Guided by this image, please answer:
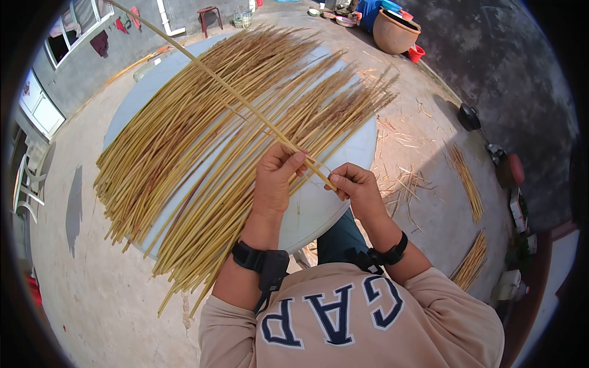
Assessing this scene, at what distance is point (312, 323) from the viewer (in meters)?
0.208

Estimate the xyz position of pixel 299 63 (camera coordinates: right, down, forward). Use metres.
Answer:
(0.013, -0.379, 0.518)

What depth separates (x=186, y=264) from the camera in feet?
0.970

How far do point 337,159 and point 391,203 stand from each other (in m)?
0.939

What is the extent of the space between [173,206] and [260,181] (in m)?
0.223

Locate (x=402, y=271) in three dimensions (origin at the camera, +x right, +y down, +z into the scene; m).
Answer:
(0.203, 0.170, 0.286)

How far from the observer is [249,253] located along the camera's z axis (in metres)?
0.264

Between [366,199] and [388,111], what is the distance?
1544mm

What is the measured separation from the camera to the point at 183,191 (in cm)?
34.9

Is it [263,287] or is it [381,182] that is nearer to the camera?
[263,287]

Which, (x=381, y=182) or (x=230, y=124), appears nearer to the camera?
(x=230, y=124)

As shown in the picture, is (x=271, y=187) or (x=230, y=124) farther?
(x=230, y=124)

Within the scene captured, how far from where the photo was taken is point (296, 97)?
462 millimetres

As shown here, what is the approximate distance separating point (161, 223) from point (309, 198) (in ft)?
1.060

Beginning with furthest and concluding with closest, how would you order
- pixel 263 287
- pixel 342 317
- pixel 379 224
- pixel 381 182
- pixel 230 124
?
pixel 381 182 → pixel 230 124 → pixel 379 224 → pixel 263 287 → pixel 342 317

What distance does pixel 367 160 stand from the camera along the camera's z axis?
419 mm

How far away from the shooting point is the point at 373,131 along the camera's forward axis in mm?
463

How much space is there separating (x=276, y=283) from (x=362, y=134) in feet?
1.263

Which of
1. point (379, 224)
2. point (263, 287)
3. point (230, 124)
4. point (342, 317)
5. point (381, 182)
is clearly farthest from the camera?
point (381, 182)

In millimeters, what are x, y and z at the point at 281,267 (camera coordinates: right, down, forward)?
(-20, 120, 246)

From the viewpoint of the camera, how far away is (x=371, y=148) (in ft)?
1.441

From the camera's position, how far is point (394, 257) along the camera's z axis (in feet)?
0.967

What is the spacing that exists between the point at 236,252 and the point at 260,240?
0.164ft
